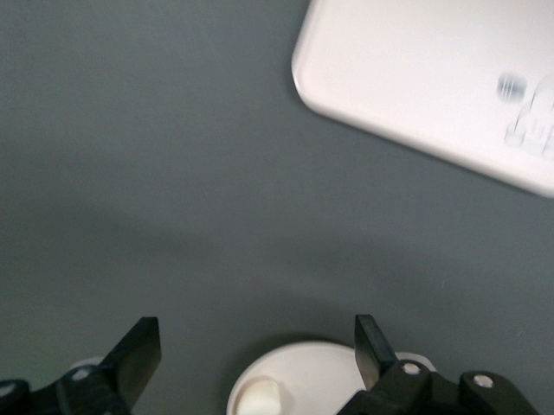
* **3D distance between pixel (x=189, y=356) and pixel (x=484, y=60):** 17.1 inches
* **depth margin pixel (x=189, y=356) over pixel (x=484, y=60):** 3.1 inches
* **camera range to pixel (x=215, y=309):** 14.7 inches
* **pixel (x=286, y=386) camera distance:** 15.2 inches
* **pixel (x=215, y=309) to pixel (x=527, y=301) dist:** 13.5 inches
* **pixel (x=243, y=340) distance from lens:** 15.0 inches
